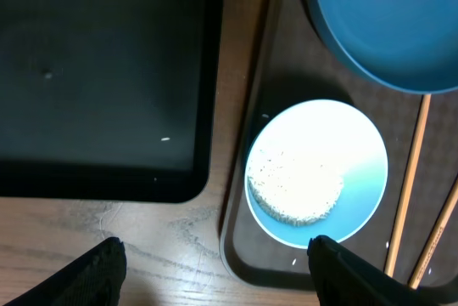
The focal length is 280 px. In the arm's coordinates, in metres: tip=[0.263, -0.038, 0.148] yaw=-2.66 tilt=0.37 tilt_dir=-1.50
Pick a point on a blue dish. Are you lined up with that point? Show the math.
Blue dish: at (410, 42)
Where the gripper would land: (186, 170)
Gap right in the image ≈ 0.211 m
Gap up in the image ≈ 0.122 m
Image right, in the arm's axes = (cos(yaw), sin(yaw)) = (cos(-2.66), sin(-2.66)) = (-0.886, -0.463)
Image up, in the arm's axes = (-sin(yaw), cos(yaw)) = (0.463, -0.886)
Move = gap right × image right + gap up × image up = 0.211 × (-0.886, -0.463) + 0.122 × (0.463, -0.886) = (-0.130, -0.206) m
Goal = tip + move = (0.263, -0.038) + (-0.130, -0.206) = (0.133, -0.244) m
Length of the move = √((-0.130)² + (-0.206)²) = 0.244 m
Lined up (within 0.02 m)? 0.244 ≥ 0.02, so no
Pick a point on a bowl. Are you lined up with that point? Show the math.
Bowl: at (321, 127)
Where the gripper would land: (186, 170)
Gap right in the image ≈ 0.115 m
Gap up in the image ≈ 0.040 m
Image right, in the arm's axes = (cos(yaw), sin(yaw)) = (cos(-2.66), sin(-2.66)) = (-0.886, -0.463)
Image up, in the arm's axes = (-sin(yaw), cos(yaw)) = (0.463, -0.886)
Move = gap right × image right + gap up × image up = 0.115 × (-0.886, -0.463) + 0.040 × (0.463, -0.886) = (-0.083, -0.089) m
Goal = tip + move = (0.263, -0.038) + (-0.083, -0.089) = (0.180, -0.127) m
Length of the move = √((-0.083)² + (-0.089)²) = 0.122 m
Lined up (within 0.02 m)? 0.122 ≥ 0.02, so no
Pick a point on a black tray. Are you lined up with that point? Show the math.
Black tray: at (80, 82)
Where the gripper would land: (186, 170)
Gap right in the image ≈ -0.088 m
Gap up in the image ≈ 0.075 m
Image right, in the arm's axes = (cos(yaw), sin(yaw)) = (cos(-2.66), sin(-2.66)) = (-0.886, -0.463)
Image up, in the arm's axes = (-sin(yaw), cos(yaw)) = (0.463, -0.886)
Move = gap right × image right + gap up × image up = -0.088 × (-0.886, -0.463) + 0.075 × (0.463, -0.886) = (0.113, -0.026) m
Goal = tip + move = (0.263, -0.038) + (0.113, -0.026) = (0.376, -0.064) m
Length of the move = √(0.113² + (-0.026)²) = 0.116 m
Lined up (within 0.02 m)? 0.116 ≥ 0.02, so no
